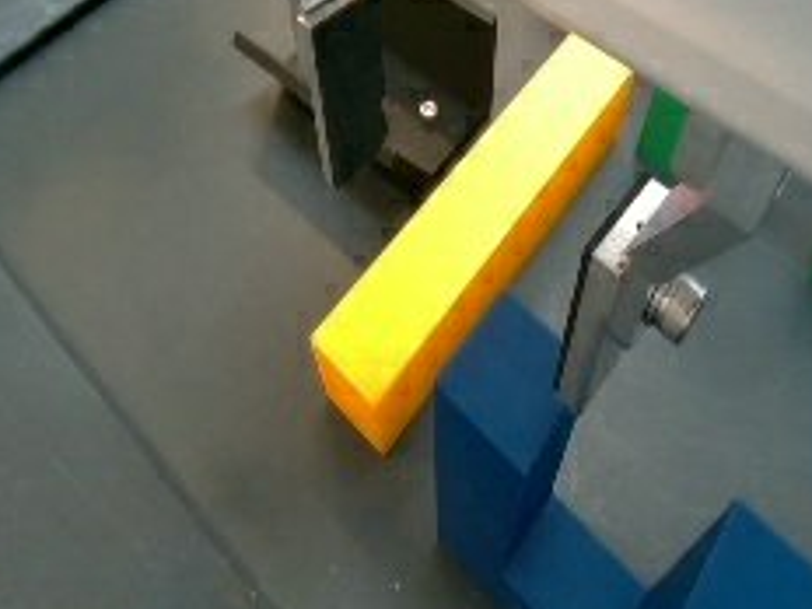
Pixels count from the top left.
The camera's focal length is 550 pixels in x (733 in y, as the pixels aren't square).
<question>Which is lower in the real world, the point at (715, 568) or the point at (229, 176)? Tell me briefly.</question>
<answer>The one that's lower is the point at (229, 176).</answer>
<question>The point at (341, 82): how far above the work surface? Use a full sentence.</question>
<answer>Relative to the work surface, the height of the point at (341, 82) is 13.5 centimetres.</answer>
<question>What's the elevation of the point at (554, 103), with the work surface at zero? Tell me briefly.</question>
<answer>The point at (554, 103) is 3.7 centimetres above the work surface.</answer>
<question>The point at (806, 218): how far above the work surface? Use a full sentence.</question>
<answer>Relative to the work surface, the height of the point at (806, 218) is 0.0 centimetres.</answer>
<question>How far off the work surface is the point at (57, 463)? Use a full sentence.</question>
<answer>Measured up from the work surface, the point at (57, 463) is at 3.1 centimetres.</answer>
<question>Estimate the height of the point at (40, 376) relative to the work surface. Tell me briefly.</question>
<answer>The point at (40, 376) is 2.1 centimetres above the work surface.</answer>
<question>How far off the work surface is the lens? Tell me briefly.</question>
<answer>The lens's height over the work surface is 22.3 centimetres.</answer>
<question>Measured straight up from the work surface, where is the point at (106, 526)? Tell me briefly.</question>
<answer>The point at (106, 526) is 3.1 centimetres above the work surface.</answer>
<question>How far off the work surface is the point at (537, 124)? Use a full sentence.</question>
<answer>Relative to the work surface, the height of the point at (537, 124) is 3.7 centimetres.</answer>
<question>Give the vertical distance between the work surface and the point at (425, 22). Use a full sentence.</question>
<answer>Measured up from the work surface, the point at (425, 22) is at 3.1 centimetres.</answer>
